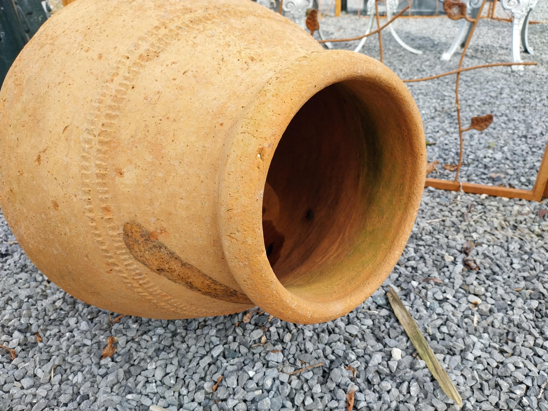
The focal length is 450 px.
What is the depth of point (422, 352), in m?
0.695
